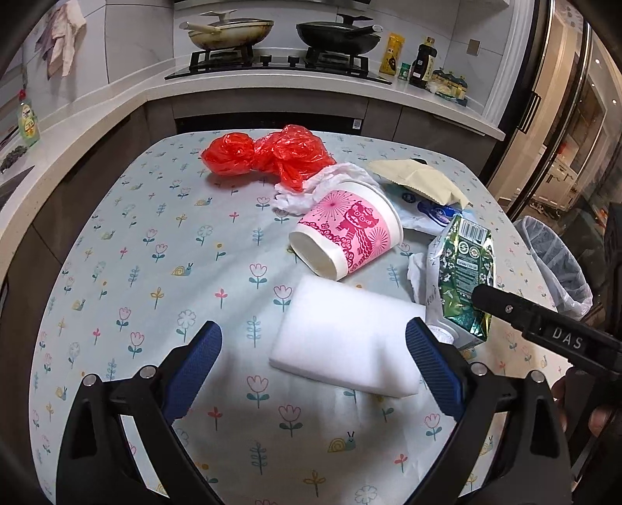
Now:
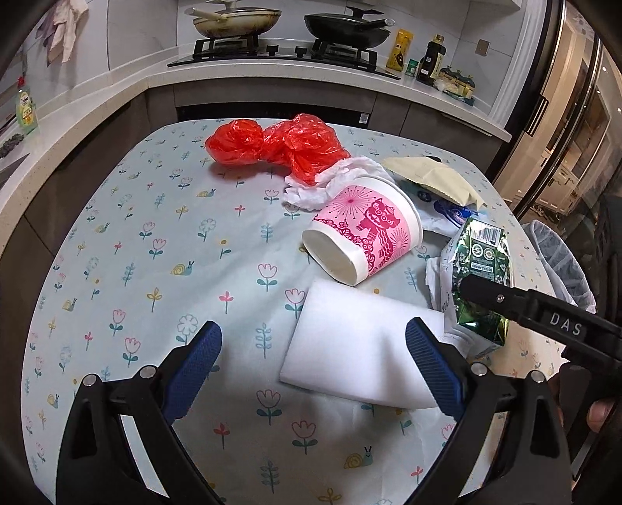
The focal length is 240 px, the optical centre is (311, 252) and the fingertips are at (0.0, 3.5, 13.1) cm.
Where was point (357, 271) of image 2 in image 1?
[337, 267]
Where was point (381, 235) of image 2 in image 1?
[359, 234]
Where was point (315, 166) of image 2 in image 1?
[302, 173]
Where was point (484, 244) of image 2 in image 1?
[471, 242]
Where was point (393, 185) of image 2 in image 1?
[373, 188]
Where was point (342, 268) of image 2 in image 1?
[324, 266]
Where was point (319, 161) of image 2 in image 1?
[306, 169]
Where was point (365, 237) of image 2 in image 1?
[344, 236]
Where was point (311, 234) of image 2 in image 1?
[296, 236]
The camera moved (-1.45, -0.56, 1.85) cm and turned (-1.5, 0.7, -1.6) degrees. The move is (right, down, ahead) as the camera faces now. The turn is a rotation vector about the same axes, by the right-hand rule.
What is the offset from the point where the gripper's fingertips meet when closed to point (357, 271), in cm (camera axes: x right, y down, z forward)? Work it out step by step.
Same point in image 1: (337, 267)
Lens distortion: small
With the camera's turn undone = (337, 267) rotated by (1.5, -0.7, 1.6) degrees = (334, 261)
Parallax in x = 334 - 357 = -23 px
Pixels from centre = 334 - 311 = 23 px
Depth = (focal length × move right - pixels from centre × move ahead) / parallax = (240 × (-1.45) - 23 × 1.85) / (-23) = (-348 - 42.55) / (-23) = -390.55 / (-23) = 17.0 cm
Right of the camera = (x - centre x) × depth / focal length = (357 - 311) × 17.0 / 240 = 3.3 cm
Down from the camera = (y - centre y) × depth / focal length = (271 - 252) × 17.0 / 240 = 1.3 cm
From the fingertips = (right, down, depth) - fingertips = (3.3, 1.3, 17.0) - (0.0, 3.5, 13.1) = (3.3, -2.2, 3.9) cm
Between the fingers? no
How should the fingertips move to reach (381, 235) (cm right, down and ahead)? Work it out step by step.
Same point in image 1: (359, 234)
Lens distortion: small
With the camera's turn undone = (359, 234) rotated by (1.5, -0.7, 1.6) degrees = (357, 229)
Parallax in x = 357 - 381 = -24 px
Pixels from centre = 357 - 311 = 46 px
Depth = (focal length × move right - pixels from centre × move ahead) / parallax = (240 × (-1.45) - 46 × 1.85) / (-24) = (-348 - 85.1) / (-24) = -433.1 / (-24) = 18.0 cm
Right of the camera ≈ 5.4 cm
Down from the camera ≈ -1.3 cm
From the fingertips = (right, down, depth) - fingertips = (5.4, -1.3, 18.0) - (0.0, 3.5, 13.1) = (5.4, -4.8, 4.9) cm
Between the fingers? no
